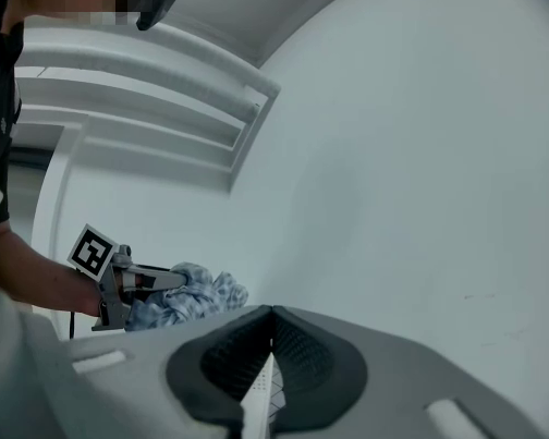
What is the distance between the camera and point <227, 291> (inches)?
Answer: 13.4 inches
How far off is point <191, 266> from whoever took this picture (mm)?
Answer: 294 millimeters
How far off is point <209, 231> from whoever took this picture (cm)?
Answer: 95.1 centimeters
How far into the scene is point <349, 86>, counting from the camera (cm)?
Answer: 46.5 centimeters
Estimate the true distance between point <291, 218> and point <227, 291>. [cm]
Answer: 36.0 centimeters
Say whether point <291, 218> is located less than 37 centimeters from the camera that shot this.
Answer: nope
